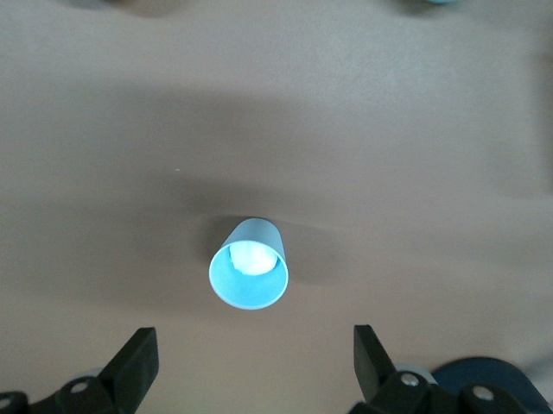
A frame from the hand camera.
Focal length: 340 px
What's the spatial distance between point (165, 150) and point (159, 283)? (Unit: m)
0.173m
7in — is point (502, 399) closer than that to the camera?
Yep
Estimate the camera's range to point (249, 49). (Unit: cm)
32.4cm
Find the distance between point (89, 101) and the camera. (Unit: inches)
13.7in
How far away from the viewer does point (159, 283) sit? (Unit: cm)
42.6cm
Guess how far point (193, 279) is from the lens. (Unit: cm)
42.1cm
